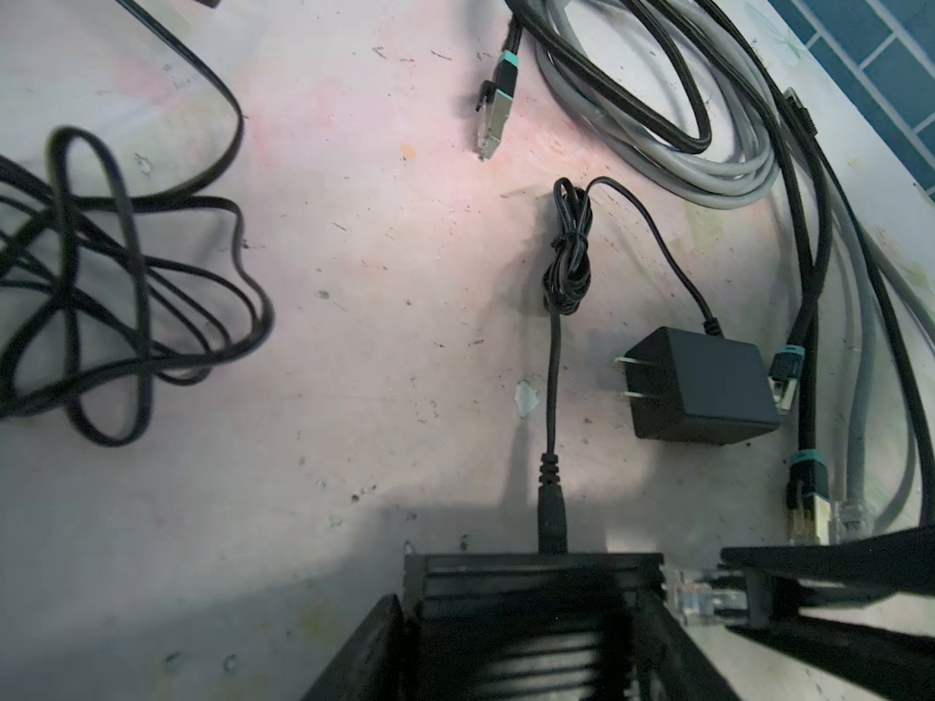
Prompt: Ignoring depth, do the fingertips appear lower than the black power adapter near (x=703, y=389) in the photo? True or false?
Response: true

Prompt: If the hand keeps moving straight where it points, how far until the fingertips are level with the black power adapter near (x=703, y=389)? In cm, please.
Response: 6.1

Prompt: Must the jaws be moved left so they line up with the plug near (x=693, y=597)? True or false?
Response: false

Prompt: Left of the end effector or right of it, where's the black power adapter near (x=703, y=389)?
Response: right

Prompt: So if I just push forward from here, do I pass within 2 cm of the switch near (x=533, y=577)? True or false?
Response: true

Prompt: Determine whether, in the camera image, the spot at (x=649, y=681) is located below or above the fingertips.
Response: below

